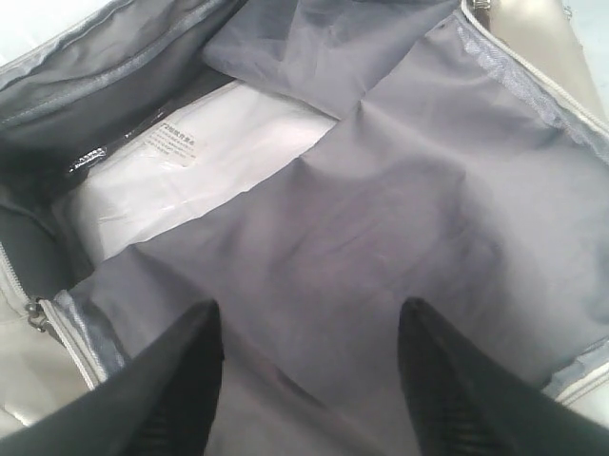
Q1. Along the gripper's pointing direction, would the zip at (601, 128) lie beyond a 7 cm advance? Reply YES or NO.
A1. YES

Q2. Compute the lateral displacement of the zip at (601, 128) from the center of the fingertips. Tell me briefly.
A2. Roughly 14.3 cm right.

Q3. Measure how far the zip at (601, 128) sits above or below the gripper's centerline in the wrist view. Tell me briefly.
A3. About 2.7 cm up.

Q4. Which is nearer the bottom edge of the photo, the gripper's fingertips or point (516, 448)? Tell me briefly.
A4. Point (516, 448) is closer to the bottom edge than the gripper's fingertips.

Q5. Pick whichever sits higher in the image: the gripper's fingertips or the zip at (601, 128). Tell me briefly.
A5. In the image, the zip at (601, 128) appears higher than the gripper's fingertips.

